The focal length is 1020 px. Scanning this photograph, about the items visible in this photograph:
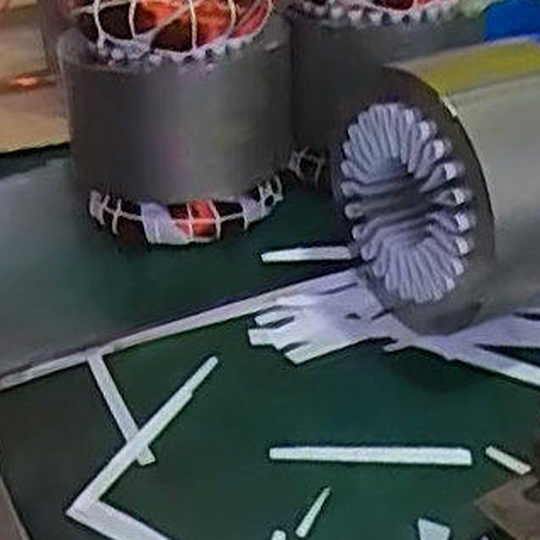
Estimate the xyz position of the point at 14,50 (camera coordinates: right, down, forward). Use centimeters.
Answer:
(-25.7, -22.1, 99.7)

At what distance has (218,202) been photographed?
66.6 cm

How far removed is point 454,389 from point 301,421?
90 mm

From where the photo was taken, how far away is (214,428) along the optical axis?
1.767 feet

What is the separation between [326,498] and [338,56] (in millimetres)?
331

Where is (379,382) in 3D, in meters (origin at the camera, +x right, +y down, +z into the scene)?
(0.059, 0.061, 0.563)

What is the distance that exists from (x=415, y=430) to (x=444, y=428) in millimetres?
15

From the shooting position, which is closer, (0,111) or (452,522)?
(452,522)

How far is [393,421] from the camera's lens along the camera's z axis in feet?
1.746

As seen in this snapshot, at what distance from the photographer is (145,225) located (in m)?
0.670

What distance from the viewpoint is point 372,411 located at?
1.773 ft

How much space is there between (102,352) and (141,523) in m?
0.126

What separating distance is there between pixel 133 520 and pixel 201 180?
0.252 m

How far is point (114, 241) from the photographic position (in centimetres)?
68.2

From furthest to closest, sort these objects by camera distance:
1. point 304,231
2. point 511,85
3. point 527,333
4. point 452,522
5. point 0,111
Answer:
point 0,111, point 304,231, point 527,333, point 511,85, point 452,522

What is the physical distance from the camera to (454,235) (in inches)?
21.16

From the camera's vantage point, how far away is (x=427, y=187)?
55.3cm

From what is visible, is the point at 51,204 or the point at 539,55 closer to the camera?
the point at 539,55

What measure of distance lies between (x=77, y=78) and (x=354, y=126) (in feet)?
0.579

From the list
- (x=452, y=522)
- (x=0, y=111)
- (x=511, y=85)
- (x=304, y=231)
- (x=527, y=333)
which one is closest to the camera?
(x=452, y=522)

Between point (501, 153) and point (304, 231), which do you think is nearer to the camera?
point (501, 153)

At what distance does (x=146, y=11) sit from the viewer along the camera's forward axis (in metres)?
0.593

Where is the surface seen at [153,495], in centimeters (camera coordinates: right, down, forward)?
(-5.7, 11.0, 49.8)
